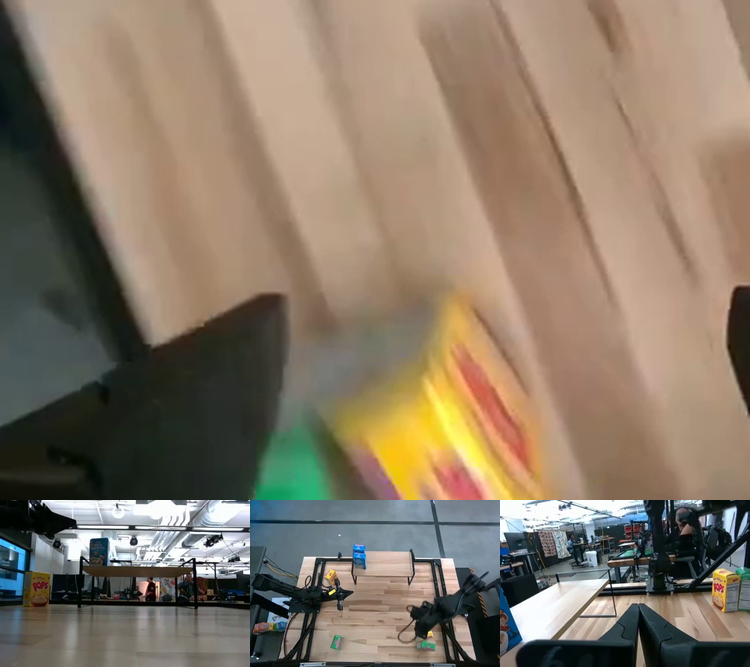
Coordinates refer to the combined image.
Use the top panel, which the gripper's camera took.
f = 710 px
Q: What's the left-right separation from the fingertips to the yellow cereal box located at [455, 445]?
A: 0.008 m to the left
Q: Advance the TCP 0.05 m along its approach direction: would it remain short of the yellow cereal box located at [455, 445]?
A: yes
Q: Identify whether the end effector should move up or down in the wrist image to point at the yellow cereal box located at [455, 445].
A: down
